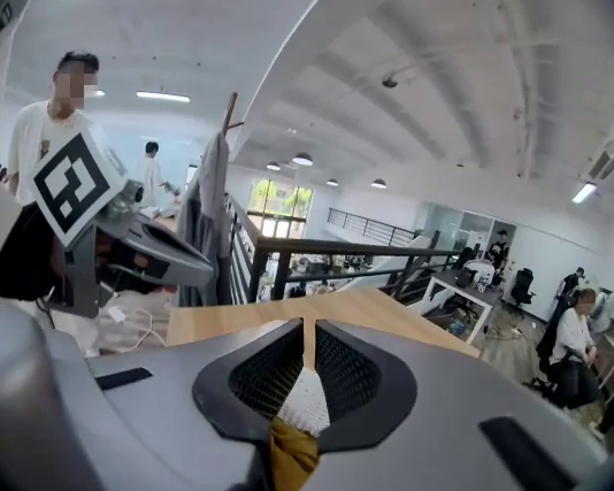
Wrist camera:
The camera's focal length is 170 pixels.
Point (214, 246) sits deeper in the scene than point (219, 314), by 177 millimetres.
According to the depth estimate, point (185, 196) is 735 millimetres from the camera.
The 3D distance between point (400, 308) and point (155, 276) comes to 1159 millimetres.
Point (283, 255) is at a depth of 928 millimetres.
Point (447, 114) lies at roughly 2265 millimetres from the camera.
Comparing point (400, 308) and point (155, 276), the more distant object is point (400, 308).
